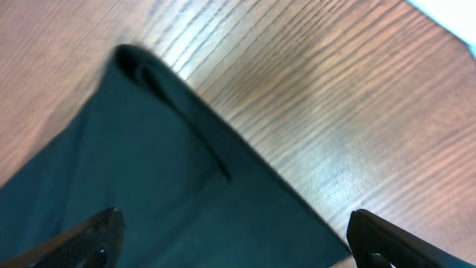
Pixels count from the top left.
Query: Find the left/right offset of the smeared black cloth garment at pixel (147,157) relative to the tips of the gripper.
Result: left: 9.2 cm
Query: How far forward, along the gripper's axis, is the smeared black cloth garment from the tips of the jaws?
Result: 14.4 cm
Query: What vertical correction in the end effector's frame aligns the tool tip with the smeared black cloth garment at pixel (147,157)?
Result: down: 5.6 cm
